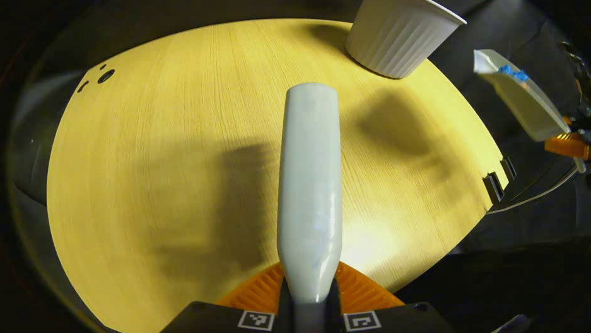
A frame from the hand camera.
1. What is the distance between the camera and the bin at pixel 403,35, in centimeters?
25.6 cm
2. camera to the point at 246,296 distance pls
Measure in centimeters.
8.5 cm
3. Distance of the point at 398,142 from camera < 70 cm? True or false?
True
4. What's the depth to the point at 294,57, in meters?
0.349 m
